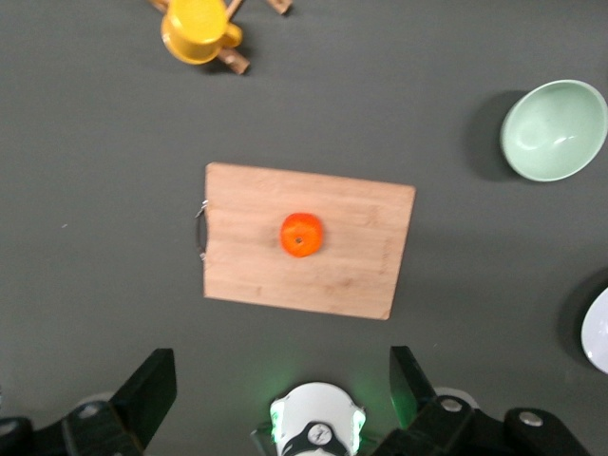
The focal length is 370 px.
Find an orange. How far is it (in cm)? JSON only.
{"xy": [300, 228], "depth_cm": 55.2}
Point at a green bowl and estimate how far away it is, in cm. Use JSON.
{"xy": [554, 132], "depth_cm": 54.3}
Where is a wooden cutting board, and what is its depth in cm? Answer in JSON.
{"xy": [347, 279], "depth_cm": 63.2}
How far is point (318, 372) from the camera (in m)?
0.71
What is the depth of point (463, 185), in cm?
58.4
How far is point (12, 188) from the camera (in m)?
0.63
